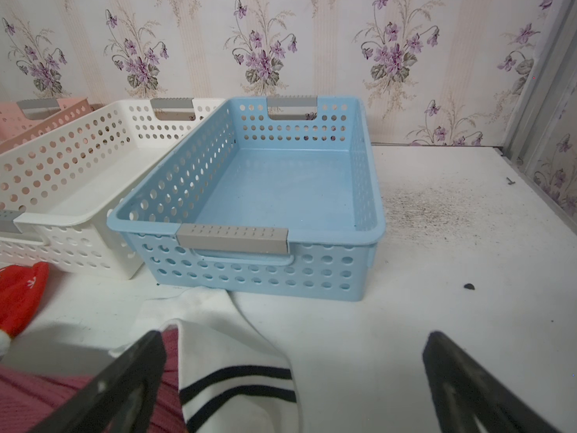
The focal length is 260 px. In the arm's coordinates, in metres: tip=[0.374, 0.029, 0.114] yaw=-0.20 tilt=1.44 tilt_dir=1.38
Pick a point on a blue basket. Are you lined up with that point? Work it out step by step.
Blue basket: pixel (253, 172)
Going straight down, the gripper lands: below the image
Offset right in the image ≈ -0.064 m
Offset up in the image ≈ 0.298 m
Image right, in the arm's axes = (cos(yaw), sin(yaw)) = (cos(-0.20), sin(-0.20)) = (0.980, -0.199)
Image up, in the arm's axes = (-sin(yaw), cos(yaw)) = (0.199, 0.980)
Move = offset right * image right + offset up * image up = -0.064 * (0.980, -0.199) + 0.298 * (0.199, 0.980) = (-0.003, 0.305) m
Target = tip + move = (0.374, 0.029) + (-0.003, 0.305) = (0.371, 0.334) m
Distance to move = sqrt((-0.003)^2 + 0.305^2) = 0.305 m
Lined up (within 0.02 m)? 0.305 >= 0.02, so no
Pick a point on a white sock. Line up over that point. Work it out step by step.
White sock: pixel (238, 396)
Going straight down, the gripper lands: below the image
Offset right in the image ≈ -0.036 m
Offset up in the image ≈ 0.015 m
Image right, in the arm's axes = (cos(yaw), sin(yaw)) = (cos(-0.20), sin(-0.20)) = (0.980, -0.199)
Image up, in the arm's axes = (-sin(yaw), cos(yaw)) = (0.199, 0.980)
Move = offset right * image right + offset up * image up = -0.036 * (0.980, -0.199) + 0.015 * (0.199, 0.980) = (-0.032, 0.022) m
Target = tip + move = (0.374, 0.029) + (-0.032, 0.022) = (0.342, 0.051) m
Distance to move = sqrt((-0.032)^2 + 0.022^2) = 0.039 m
Lined up already (within 0.02 m)? 0.039 >= 0.02, so no
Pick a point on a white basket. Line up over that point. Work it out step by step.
White basket: pixel (37, 200)
Going straight down, the gripper lands: below the image
Offset right in the image ≈ -0.339 m
Offset up in the image ≈ 0.227 m
Image right, in the arm's axes = (cos(yaw), sin(yaw)) = (cos(-0.20), sin(-0.20)) = (0.980, -0.199)
Image up, in the arm's axes = (-sin(yaw), cos(yaw)) = (0.199, 0.980)
Move = offset right * image right + offset up * image up = -0.339 * (0.980, -0.199) + 0.227 * (0.199, 0.980) = (-0.287, 0.290) m
Target = tip + move = (0.374, 0.029) + (-0.287, 0.290) = (0.087, 0.319) m
Distance to move = sqrt((-0.287)^2 + 0.290^2) = 0.408 m
Lined up already (within 0.02 m)? 0.408 >= 0.02, so no
